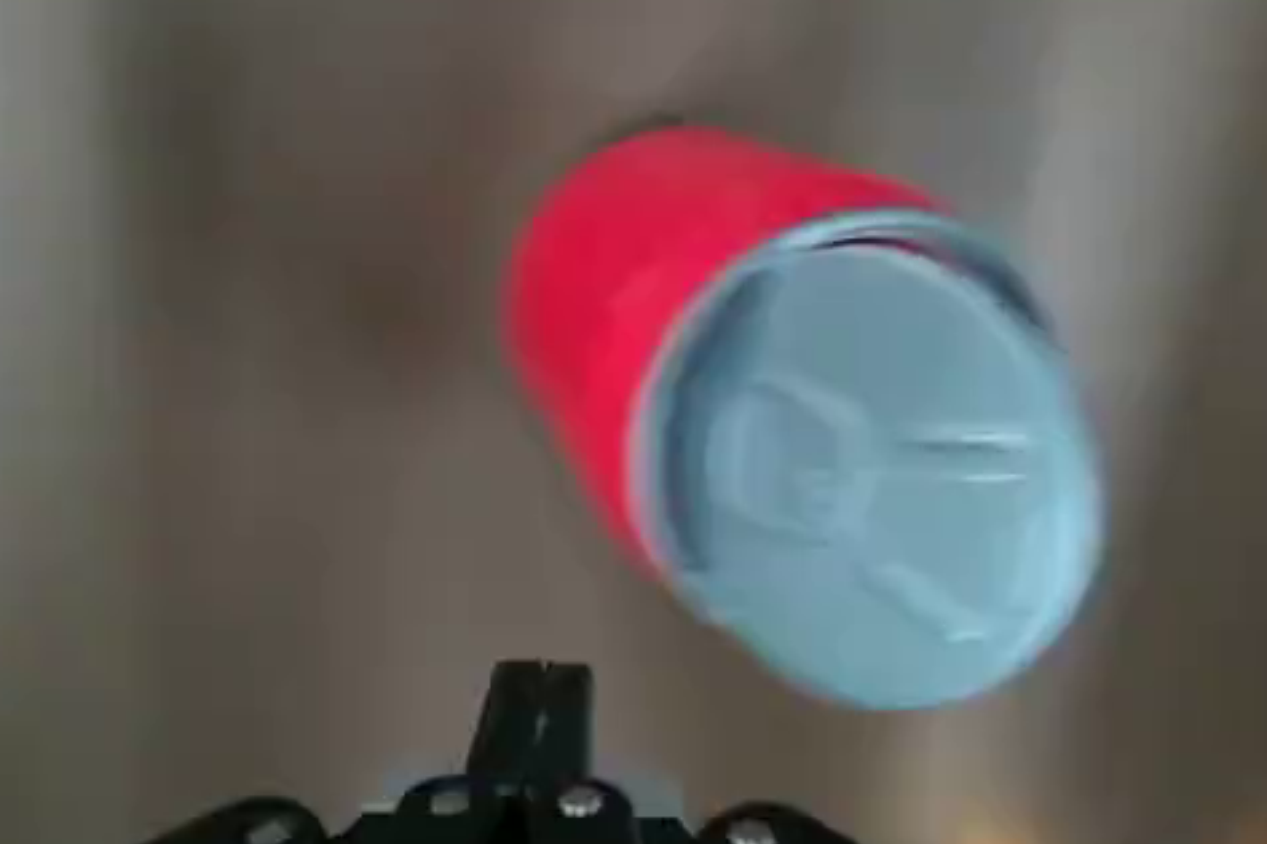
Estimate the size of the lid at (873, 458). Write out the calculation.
Actual size ≈ 16.6 cm
Opposite edges: (861, 248), (888, 705)
Size in pixels = √((888 - 861)² + (705 - 248)²) = 458 px
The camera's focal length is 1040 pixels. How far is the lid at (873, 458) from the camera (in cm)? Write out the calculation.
Distance = focal length · actual size / size in pixels = 1040 · 16.6 / 458 = 37.7 cm
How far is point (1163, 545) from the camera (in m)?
0.70
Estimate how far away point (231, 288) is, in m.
0.49
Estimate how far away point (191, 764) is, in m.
0.56
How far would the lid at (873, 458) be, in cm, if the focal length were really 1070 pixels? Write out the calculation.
Distance = focal length · actual size / size in pixels = 1070 · 16.6 / 458 = 38.8 cm
